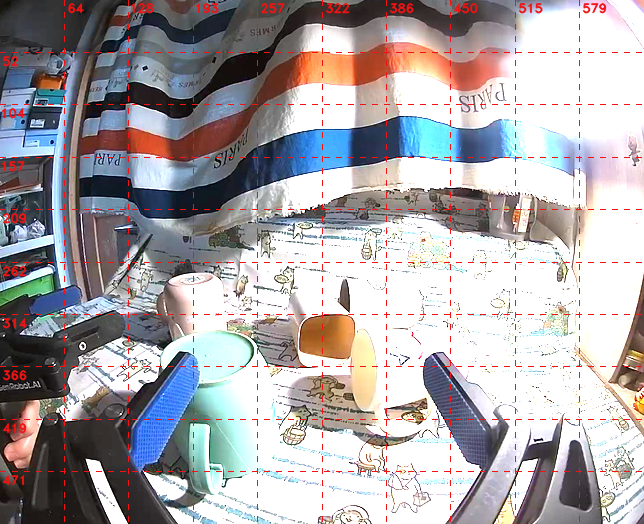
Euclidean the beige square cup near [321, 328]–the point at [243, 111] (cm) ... 42.5
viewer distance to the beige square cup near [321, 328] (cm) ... 36.9
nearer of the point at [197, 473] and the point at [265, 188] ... point at [197, 473]
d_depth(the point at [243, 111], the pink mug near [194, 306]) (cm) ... 15.4
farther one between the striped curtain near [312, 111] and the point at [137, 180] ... point at [137, 180]
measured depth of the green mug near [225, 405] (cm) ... 13.6
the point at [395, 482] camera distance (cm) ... 14.3
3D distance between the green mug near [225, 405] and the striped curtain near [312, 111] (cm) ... 37.6
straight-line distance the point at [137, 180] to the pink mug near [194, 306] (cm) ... 37.5
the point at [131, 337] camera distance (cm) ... 33.1
